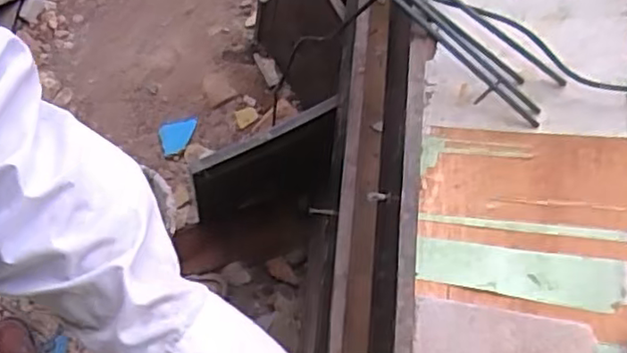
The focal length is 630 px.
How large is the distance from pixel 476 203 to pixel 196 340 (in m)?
0.552

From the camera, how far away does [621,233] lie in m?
0.824

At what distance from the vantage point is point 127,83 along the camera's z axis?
153.1 cm

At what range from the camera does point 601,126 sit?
0.839 metres

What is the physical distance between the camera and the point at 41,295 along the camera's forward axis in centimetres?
34.9

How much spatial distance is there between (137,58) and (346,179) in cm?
89.9

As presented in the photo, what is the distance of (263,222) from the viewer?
148.3cm

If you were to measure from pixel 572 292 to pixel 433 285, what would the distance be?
0.156 metres

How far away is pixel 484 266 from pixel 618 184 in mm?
181

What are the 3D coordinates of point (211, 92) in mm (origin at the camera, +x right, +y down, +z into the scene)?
(-257, -205, 1504)

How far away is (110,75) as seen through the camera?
5.019ft

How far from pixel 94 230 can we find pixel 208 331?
88 mm

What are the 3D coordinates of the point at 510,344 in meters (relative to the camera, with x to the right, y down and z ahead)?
(0.191, 0.170, 0.719)

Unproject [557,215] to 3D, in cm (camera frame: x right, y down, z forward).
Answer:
(27.7, 4.3, 83.3)

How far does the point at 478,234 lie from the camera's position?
0.829 m

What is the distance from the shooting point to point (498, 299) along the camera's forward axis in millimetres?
802

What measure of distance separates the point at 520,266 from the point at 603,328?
4.05 inches

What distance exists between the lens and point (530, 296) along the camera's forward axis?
816 mm
